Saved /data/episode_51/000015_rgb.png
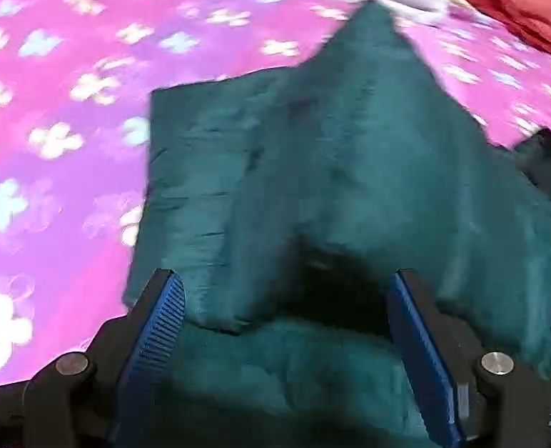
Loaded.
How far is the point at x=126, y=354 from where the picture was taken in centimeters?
Approx. 8.3 cm
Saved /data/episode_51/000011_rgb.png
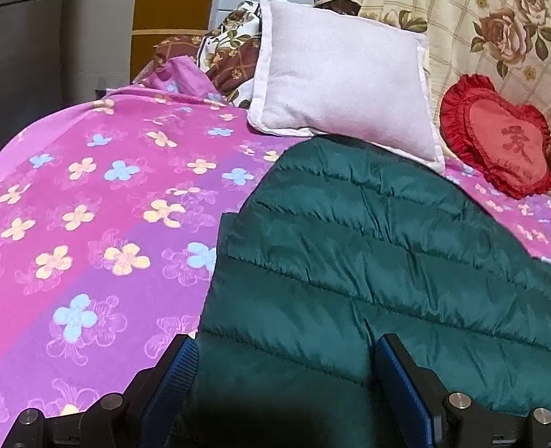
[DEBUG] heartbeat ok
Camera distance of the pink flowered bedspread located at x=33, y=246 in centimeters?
Approx. 23.0 cm
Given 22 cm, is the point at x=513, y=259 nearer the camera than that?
Yes
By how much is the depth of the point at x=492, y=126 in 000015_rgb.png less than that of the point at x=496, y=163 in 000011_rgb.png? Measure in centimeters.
26.1 cm
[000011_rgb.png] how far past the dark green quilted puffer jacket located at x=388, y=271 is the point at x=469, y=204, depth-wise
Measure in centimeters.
Approx. 5.4 cm
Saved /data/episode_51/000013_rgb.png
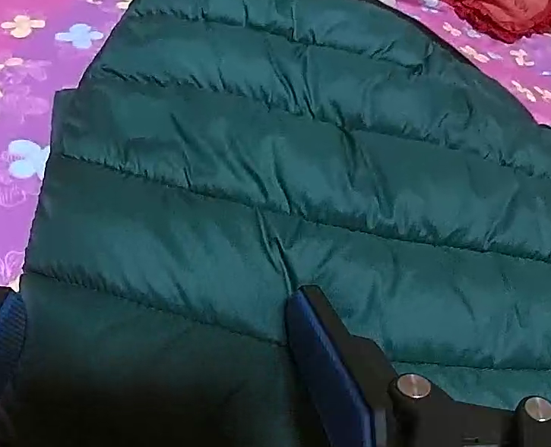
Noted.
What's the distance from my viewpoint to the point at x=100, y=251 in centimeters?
Approx. 11.6 cm
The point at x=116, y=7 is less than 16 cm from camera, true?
No
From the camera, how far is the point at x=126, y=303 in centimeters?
Approx. 11.1 cm
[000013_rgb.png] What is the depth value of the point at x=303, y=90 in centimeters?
Approx. 16.2 cm
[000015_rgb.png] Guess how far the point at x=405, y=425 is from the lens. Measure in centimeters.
Approx. 17.5 cm
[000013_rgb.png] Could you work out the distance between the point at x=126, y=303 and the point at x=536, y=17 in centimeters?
Approx. 95.5 cm
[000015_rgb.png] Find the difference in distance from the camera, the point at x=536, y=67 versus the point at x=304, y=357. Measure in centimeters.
Approx. 36.8 cm
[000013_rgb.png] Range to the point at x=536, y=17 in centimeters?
Approx. 75.9 cm
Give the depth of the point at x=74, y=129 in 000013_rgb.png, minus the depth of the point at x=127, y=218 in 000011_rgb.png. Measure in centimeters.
-14.2 cm
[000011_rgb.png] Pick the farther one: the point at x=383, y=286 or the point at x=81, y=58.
The point at x=81, y=58
